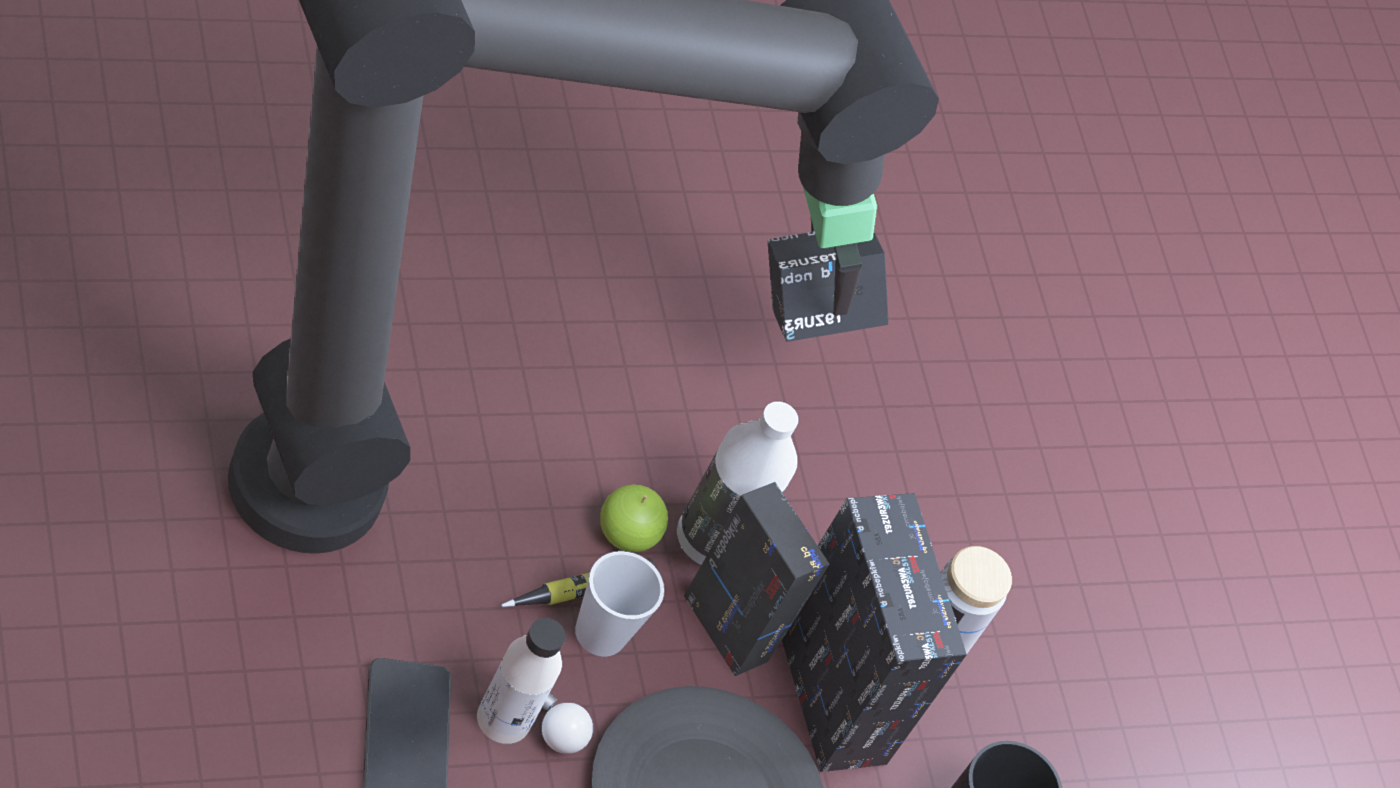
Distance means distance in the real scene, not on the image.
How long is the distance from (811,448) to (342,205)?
0.74 meters

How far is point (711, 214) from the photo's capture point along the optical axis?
3.22 metres

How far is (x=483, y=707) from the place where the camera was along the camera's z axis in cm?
283.2

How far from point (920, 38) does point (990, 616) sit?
2.442 ft

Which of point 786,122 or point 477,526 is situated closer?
point 477,526

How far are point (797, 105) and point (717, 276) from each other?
0.57 meters

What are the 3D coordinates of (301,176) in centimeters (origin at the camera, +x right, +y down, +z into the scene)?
(-36.6, -20.0, 310.7)

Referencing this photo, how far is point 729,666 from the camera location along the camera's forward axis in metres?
2.95

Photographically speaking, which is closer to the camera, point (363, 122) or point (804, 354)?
point (363, 122)

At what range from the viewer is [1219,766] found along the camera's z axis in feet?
9.98

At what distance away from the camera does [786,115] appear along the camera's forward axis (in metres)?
3.32

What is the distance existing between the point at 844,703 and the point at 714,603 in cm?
15.5

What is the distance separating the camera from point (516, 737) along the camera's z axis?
111.83 inches

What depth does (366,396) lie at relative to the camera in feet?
9.01

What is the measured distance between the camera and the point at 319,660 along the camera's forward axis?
283.8cm

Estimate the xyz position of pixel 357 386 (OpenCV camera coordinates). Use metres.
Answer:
(-0.276, -0.006, 2.722)

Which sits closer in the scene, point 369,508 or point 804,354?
point 369,508
